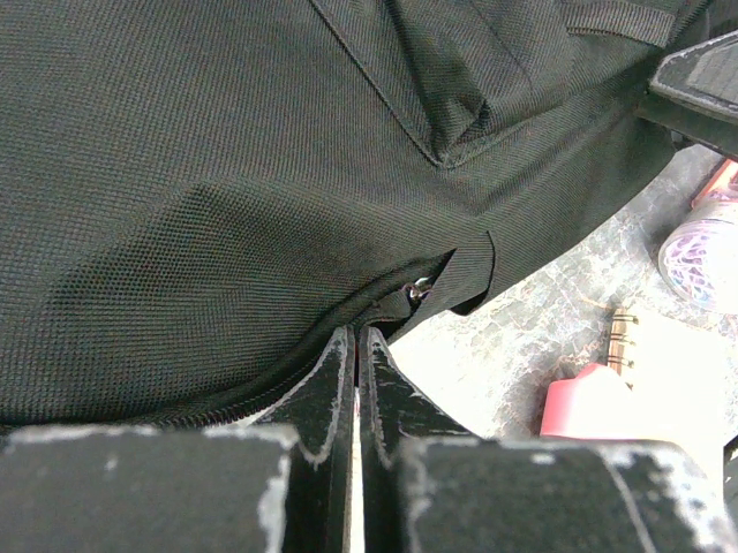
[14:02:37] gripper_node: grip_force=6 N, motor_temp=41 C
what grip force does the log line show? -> the log line shows a grip force of 6 N.
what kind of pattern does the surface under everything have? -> it has a grey, mottled, marble-like pattern.
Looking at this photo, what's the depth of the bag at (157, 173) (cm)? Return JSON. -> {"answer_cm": 12.2}
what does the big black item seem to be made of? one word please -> fabric
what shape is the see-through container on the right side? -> it looks round, like a cylinder.
